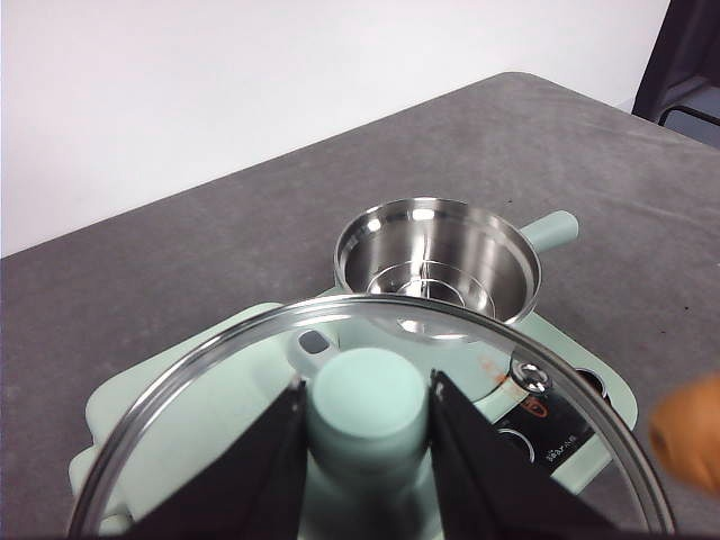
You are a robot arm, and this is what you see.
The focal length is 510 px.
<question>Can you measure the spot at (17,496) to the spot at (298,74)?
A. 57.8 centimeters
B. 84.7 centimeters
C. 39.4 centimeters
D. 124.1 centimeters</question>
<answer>A. 57.8 centimeters</answer>
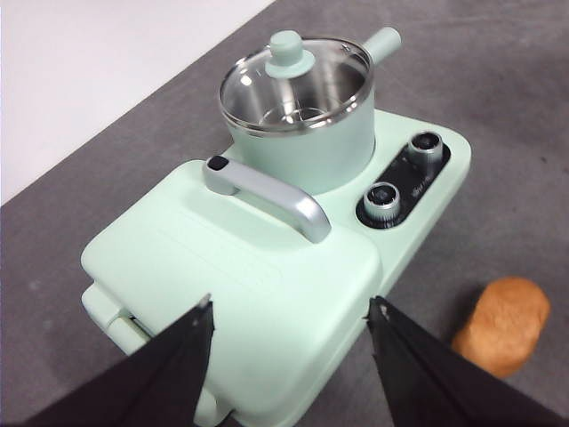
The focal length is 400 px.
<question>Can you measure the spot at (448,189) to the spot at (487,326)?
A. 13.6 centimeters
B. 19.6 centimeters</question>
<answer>A. 13.6 centimeters</answer>
